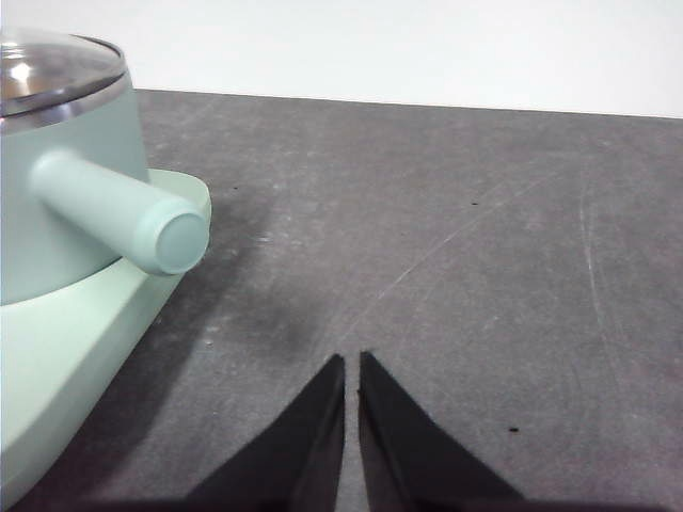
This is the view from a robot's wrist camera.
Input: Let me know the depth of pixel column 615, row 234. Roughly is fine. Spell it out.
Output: forty centimetres
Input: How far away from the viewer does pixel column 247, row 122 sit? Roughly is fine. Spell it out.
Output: sixty centimetres
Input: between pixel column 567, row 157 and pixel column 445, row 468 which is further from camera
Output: pixel column 567, row 157
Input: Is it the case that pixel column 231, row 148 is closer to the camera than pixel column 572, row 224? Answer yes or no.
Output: no
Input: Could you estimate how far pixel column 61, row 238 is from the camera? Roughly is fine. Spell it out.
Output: twenty-three centimetres
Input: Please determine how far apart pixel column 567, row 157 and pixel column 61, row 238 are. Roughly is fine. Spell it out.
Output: forty-nine centimetres
